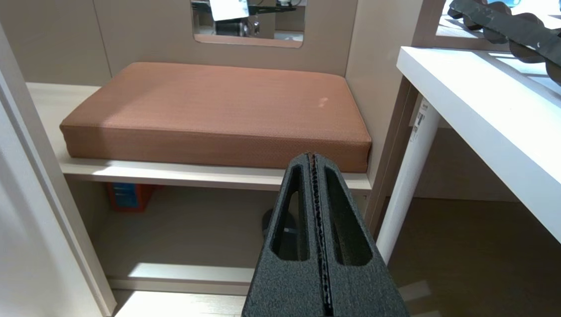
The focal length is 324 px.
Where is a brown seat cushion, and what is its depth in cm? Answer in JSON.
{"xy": [219, 110], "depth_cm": 75.6}
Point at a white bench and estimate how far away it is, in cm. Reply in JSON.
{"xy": [497, 130], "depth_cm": 30.1}
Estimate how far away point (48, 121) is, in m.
0.837
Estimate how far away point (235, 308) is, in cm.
90.6
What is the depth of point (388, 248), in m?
0.682
